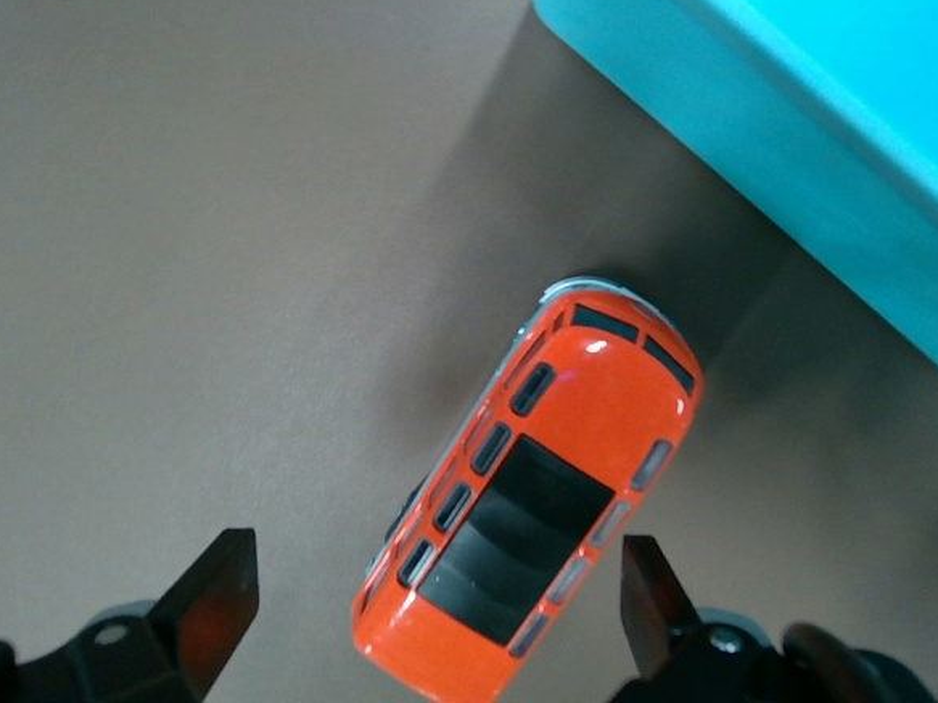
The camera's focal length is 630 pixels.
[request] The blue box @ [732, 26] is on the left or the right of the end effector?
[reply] Right, judging by the image.
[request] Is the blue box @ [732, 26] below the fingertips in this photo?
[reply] No.
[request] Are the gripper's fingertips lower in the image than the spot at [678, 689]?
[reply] No.
